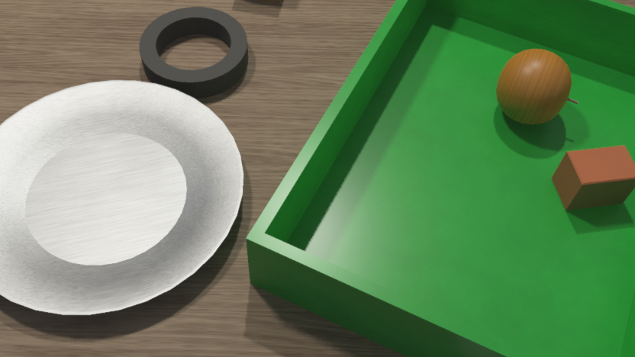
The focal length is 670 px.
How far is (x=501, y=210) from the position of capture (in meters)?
0.60

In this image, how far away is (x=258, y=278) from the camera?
53.6 centimetres

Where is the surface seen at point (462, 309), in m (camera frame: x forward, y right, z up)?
(0.543, 0.118, -0.107)

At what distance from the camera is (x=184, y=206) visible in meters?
0.59

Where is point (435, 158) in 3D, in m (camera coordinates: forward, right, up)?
(0.630, 0.111, 0.019)

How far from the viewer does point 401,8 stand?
0.64 metres

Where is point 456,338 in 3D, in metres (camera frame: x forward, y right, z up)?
(0.460, 0.095, -0.110)

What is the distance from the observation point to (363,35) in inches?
28.58

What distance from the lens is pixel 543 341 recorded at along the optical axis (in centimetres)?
53.0

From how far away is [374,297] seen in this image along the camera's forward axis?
469 mm

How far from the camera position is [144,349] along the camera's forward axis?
51.6 centimetres

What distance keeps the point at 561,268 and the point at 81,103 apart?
0.46m

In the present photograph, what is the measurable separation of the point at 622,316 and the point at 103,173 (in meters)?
0.46

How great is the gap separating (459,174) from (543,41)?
208 millimetres

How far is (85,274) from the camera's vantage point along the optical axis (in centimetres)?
54.2

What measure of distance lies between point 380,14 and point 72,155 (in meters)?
0.36

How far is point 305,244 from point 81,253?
0.19 meters
